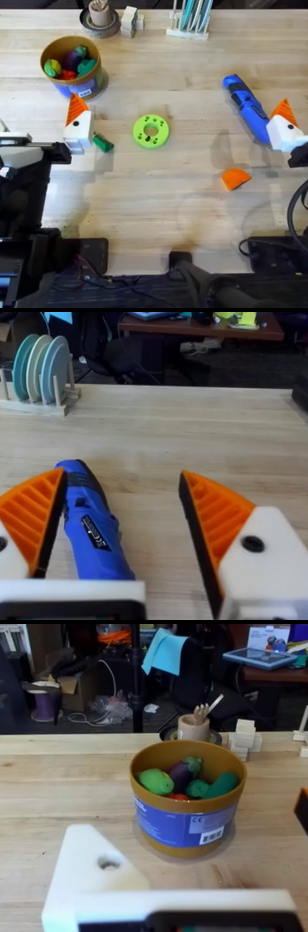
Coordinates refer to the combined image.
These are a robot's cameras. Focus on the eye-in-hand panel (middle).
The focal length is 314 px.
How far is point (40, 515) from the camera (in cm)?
14.5
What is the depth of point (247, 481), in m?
0.41
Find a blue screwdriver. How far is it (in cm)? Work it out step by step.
Pixel: (93, 525)
Edges: (64, 530), (113, 515)
Apparent size = √((113 − 64)² + (530 − 515)²) = 51 px
Physical size ≈ 5.3 cm
Distance = focal length × physical size / apparent size = 314 × 5.3 / 51 = 32.6 cm
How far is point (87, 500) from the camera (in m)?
0.34
